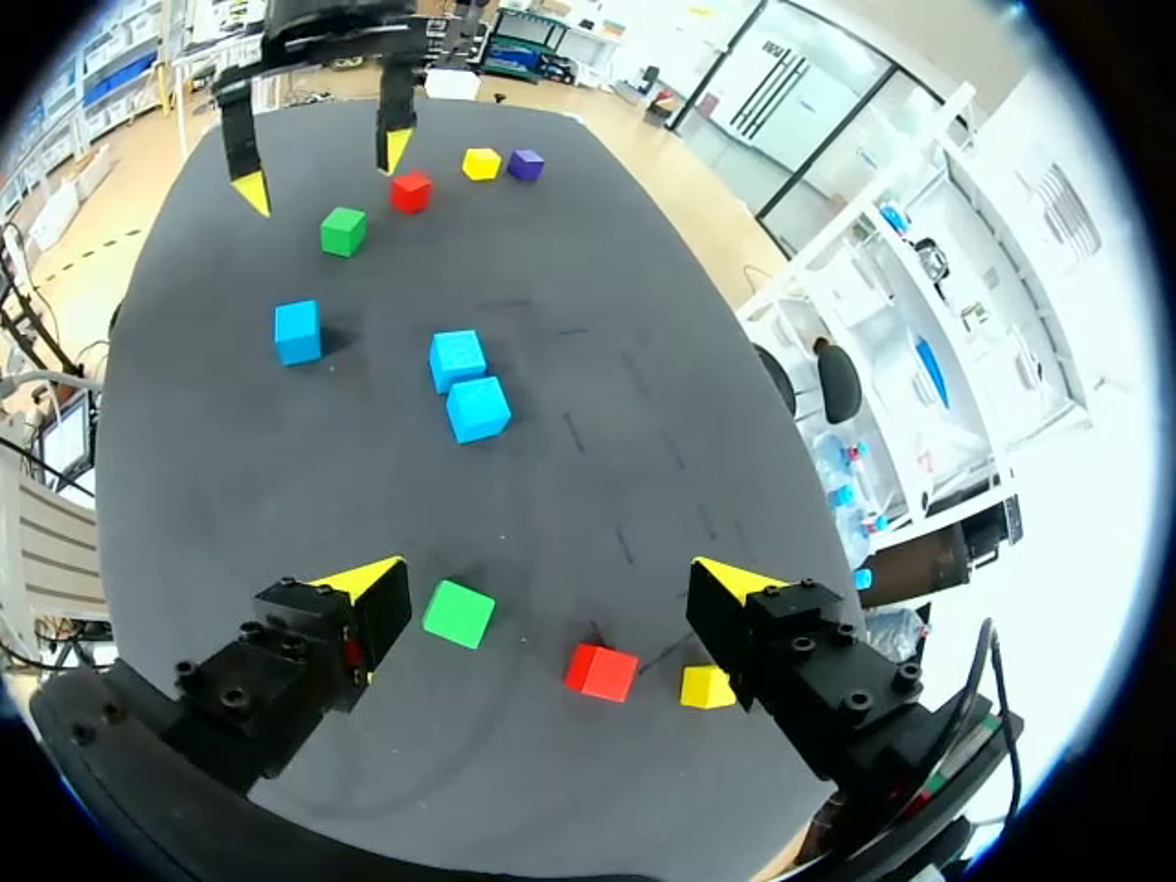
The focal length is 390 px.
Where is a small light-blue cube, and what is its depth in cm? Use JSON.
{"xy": [454, 353], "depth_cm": 24.1}
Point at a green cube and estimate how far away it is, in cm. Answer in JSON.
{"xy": [460, 610], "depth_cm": 18.0}
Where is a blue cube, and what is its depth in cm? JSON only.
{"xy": [296, 320], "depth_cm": 20.4}
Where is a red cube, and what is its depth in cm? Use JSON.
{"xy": [601, 671], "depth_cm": 19.1}
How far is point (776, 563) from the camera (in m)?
0.316
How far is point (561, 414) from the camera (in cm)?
29.0
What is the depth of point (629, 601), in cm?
24.8
